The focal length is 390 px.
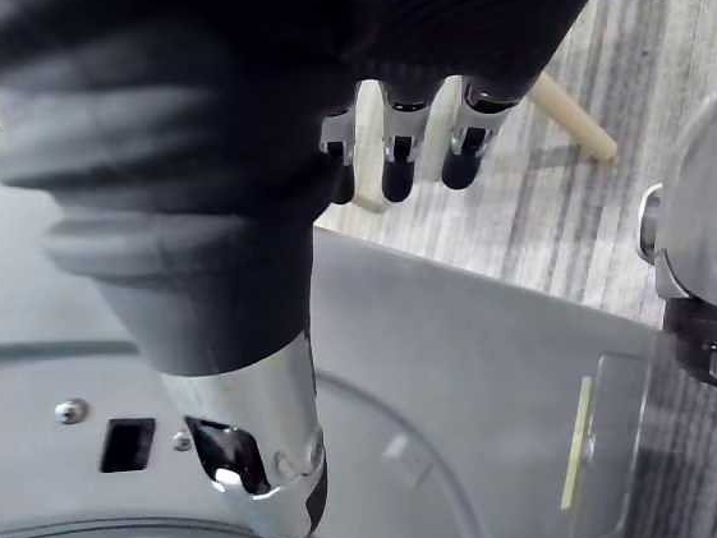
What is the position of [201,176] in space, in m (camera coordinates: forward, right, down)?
(0.048, -0.020, -0.012)

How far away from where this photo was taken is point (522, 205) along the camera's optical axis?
0.522 meters

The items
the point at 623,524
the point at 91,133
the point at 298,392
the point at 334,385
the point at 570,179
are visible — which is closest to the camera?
the point at 91,133

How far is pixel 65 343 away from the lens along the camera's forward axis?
110 millimetres

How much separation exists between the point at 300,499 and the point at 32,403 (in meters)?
0.082

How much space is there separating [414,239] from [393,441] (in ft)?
1.745

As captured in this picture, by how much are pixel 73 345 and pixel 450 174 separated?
15.2 centimetres

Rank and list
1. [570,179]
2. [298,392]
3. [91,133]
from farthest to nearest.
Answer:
[570,179]
[298,392]
[91,133]

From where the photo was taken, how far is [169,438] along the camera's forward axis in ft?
0.403

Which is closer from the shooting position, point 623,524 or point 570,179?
point 623,524

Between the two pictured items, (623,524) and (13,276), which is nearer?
(13,276)

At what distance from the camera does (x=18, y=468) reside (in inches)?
3.92

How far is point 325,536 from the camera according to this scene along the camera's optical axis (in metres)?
0.154

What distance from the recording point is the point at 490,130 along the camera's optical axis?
146mm

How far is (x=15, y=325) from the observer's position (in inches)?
4.18

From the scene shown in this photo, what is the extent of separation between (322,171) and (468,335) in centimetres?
17.3

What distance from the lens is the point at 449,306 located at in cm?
20.5

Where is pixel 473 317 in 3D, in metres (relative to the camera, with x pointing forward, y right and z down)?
(0.215, 0.064, 0.027)

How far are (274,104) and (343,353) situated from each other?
0.129m

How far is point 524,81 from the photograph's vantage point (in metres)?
0.094

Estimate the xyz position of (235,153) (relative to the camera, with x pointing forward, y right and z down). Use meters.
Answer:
(0.049, -0.016, -0.014)

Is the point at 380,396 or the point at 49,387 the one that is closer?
the point at 49,387
